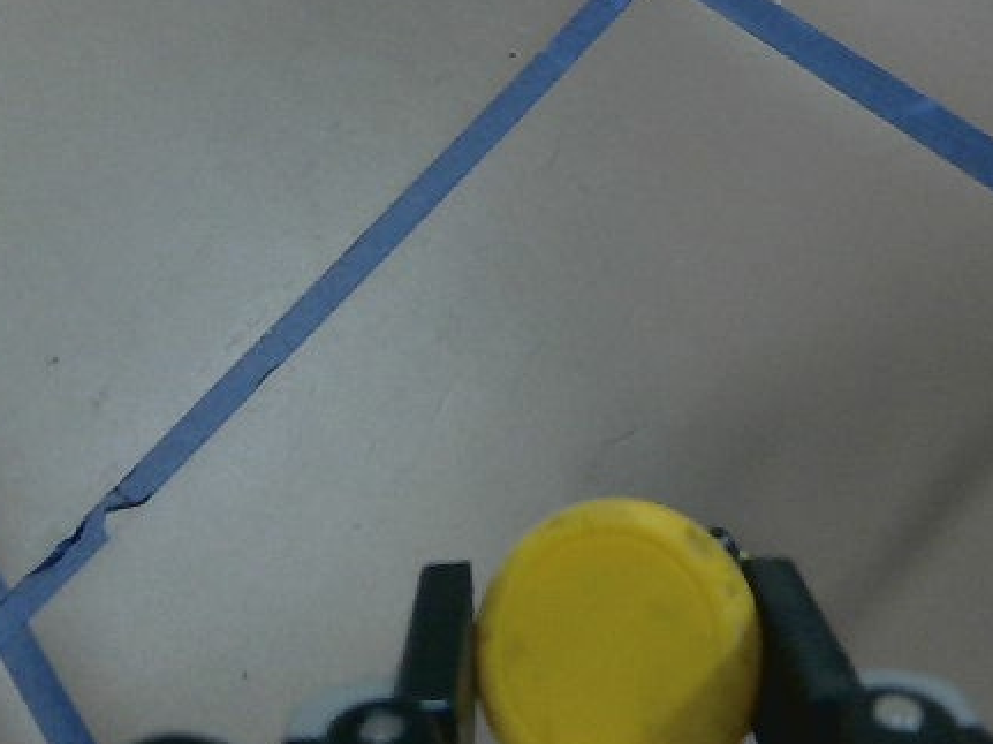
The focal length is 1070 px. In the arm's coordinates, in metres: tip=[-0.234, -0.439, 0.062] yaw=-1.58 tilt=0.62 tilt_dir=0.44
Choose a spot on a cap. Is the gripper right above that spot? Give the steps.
Cap: at (623, 639)
Going straight down, the gripper lands at: (608, 637)
Gap right in the image ≈ 0.007 m
Gap up in the image ≈ -0.003 m
Image right, in the arm's axes = (cos(yaw), sin(yaw)) = (cos(-1.58), sin(-1.58)) = (-0.009, -1.000)
Image up, in the arm's axes = (-sin(yaw), cos(yaw)) = (1.000, -0.009)
Move = gap right · image right + gap up · image up = 0.007 · (-0.009, -1.000) + (-0.003) · (1.000, -0.009) = (-0.003, -0.007) m
Goal = tip + move = (-0.234, -0.439) + (-0.003, -0.007) = (-0.237, -0.446) m
Distance to move = √((-0.003)² + (-0.007)²) = 0.008 m
Lined up (within 0.02 m)? 0.008 < 0.02, so yes
